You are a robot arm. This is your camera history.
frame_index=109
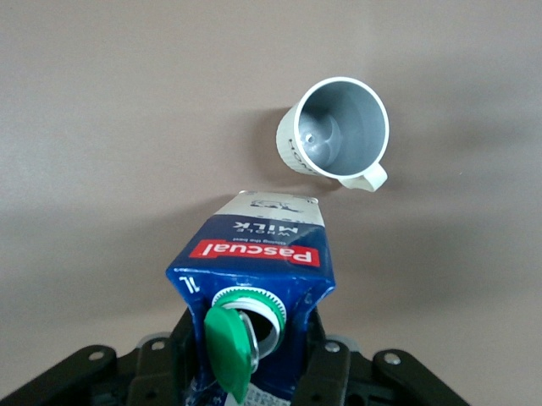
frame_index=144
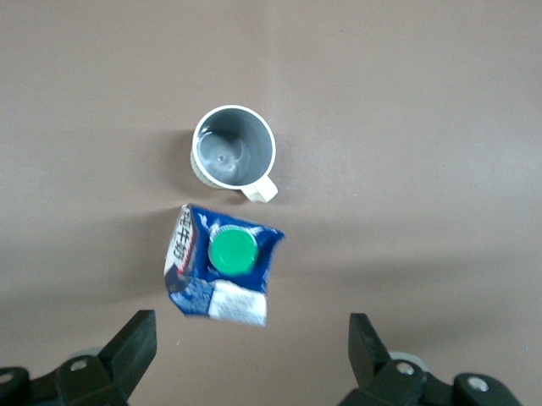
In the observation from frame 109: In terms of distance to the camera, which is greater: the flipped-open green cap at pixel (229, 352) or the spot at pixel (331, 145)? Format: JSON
{"result": "spot at pixel (331, 145)"}

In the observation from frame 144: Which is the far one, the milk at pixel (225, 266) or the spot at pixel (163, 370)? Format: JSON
{"result": "spot at pixel (163, 370)"}

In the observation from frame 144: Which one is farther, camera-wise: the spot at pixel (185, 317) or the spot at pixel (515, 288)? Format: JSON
{"result": "spot at pixel (515, 288)"}

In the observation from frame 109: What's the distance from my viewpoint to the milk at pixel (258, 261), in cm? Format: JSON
{"result_cm": 13}

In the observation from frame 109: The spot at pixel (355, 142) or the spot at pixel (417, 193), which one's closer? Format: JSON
{"result": "spot at pixel (355, 142)"}

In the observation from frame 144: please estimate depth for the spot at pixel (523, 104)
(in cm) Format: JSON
{"result_cm": 57}

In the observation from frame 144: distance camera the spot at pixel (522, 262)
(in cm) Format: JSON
{"result_cm": 57}

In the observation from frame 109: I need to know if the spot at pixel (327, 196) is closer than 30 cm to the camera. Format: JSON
{"result": false}

